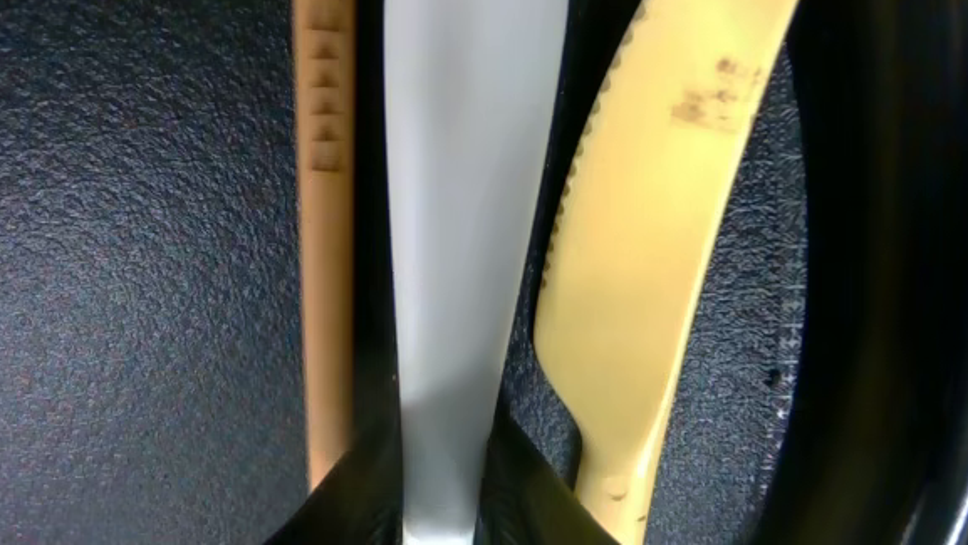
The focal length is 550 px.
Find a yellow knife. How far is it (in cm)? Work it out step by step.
Location: (666, 193)
Endpoints: (562, 196), (713, 241)
Apparent size = √((713 − 562)² + (241 − 196)²) = 158 px
Actual size ≈ 2.2 cm
Depth = focal length × actual size ÷ apparent size = 550 × 2.2 ÷ 158 = 7.7 cm
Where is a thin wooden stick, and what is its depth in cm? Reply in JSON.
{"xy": [321, 193], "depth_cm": 8.2}
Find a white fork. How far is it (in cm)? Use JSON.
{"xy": [472, 193], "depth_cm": 7.6}
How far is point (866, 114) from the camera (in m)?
0.074
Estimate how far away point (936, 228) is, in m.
0.076
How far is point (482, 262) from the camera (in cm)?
7.9
